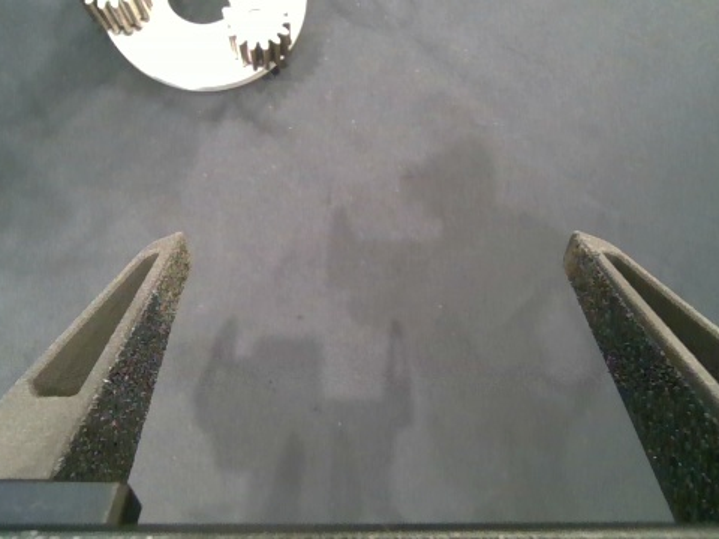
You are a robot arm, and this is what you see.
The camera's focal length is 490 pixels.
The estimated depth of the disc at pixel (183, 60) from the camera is 31.3 cm.
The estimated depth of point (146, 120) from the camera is 31.2 cm.
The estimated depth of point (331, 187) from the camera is 32.3 cm.
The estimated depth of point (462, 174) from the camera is 33.6 cm.
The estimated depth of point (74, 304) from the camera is 29.1 cm.
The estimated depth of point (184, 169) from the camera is 31.1 cm.
